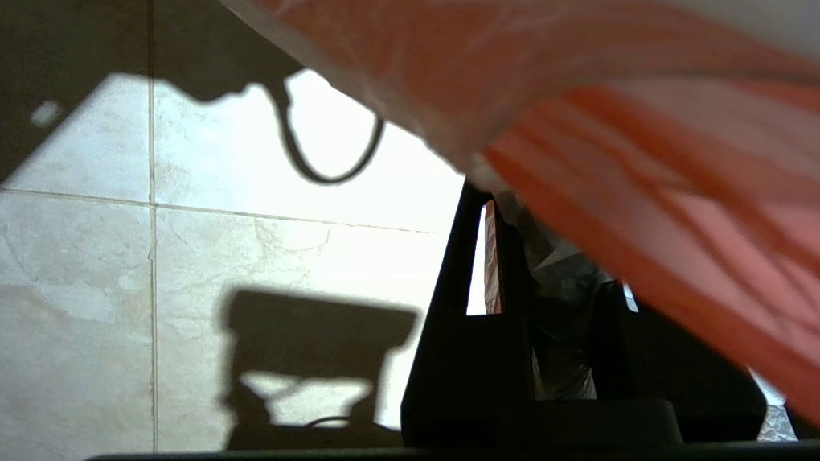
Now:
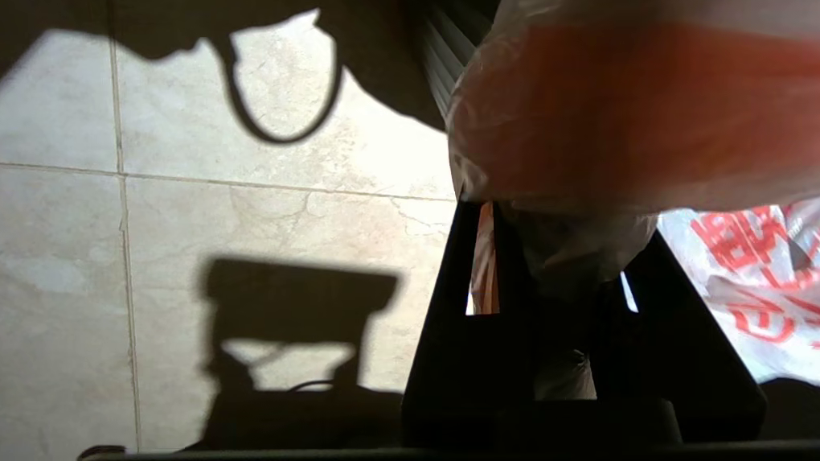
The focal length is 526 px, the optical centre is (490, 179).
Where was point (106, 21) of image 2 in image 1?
[146, 58]
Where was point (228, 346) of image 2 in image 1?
[247, 378]
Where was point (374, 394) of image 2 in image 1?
[389, 432]
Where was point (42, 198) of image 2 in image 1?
[77, 226]
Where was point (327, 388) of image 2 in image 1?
[343, 425]
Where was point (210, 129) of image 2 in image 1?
[238, 162]
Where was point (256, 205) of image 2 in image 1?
[280, 237]
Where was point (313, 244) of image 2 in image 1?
[335, 277]
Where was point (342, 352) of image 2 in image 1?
[360, 388]
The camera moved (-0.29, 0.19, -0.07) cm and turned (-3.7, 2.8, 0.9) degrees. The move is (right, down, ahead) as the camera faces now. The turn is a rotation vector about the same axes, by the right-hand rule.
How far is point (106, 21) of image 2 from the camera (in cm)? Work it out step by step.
Same point in image 1: (146, 58)
Lens distortion: small
With the camera's turn undone = (146, 58) rotated by (3.7, -2.8, -0.9) degrees = (99, 23)
Parallax in x = 99 - 106 = -7 px, too small to triangulate
Estimated depth: about 31.0 cm
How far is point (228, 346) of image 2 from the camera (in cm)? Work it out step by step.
Same point in image 1: (247, 378)
Lens distortion: small
With the camera's turn undone = (247, 378) rotated by (3.7, -2.8, -0.9) degrees = (224, 348)
Parallax in x = 224 - 228 = -4 px, too small to triangulate
Estimated depth: about 46.2 cm
